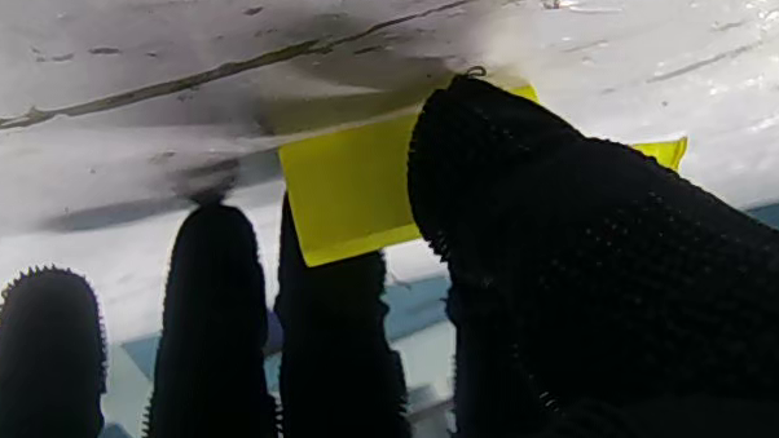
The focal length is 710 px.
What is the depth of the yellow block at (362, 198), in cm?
9.9
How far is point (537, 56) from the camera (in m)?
0.105
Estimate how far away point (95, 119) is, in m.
0.087
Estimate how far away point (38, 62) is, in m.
0.070
